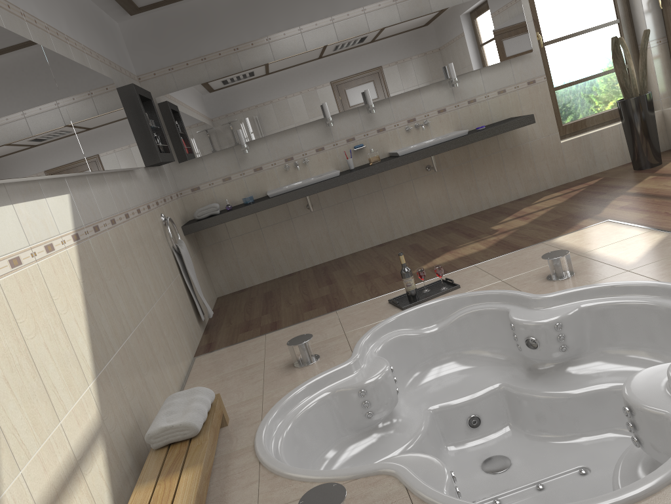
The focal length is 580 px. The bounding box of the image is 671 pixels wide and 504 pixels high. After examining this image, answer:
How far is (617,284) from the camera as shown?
9.40 feet

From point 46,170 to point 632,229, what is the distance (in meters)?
3.33

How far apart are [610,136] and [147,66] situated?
175 inches

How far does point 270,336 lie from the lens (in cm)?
385

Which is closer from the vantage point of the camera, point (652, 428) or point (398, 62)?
point (652, 428)

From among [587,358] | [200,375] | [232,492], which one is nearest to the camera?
[232,492]

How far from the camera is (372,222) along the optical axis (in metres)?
5.60

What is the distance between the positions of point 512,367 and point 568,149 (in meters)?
3.24

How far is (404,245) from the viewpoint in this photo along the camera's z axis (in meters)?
5.28

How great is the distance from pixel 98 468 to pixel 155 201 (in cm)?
256

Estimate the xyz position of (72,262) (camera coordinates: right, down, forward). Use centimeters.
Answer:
(-110, 4, 242)

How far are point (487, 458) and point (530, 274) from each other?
112 centimetres

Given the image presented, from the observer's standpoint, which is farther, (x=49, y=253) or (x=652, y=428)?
(x=49, y=253)

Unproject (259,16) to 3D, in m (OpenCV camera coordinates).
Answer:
(-0.68, -2.10, 5.19)

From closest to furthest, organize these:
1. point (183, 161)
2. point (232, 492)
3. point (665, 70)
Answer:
point (232, 492), point (183, 161), point (665, 70)

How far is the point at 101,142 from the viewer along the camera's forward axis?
311cm

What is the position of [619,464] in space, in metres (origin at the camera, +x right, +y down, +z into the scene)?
(1.10, 0.82, 2.24)

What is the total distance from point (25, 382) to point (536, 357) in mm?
2316

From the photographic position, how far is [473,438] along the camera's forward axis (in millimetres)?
3097

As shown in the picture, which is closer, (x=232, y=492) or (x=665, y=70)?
(x=232, y=492)

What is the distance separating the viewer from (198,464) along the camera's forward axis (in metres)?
2.13

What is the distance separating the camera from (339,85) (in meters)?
5.28

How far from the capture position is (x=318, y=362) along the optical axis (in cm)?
313
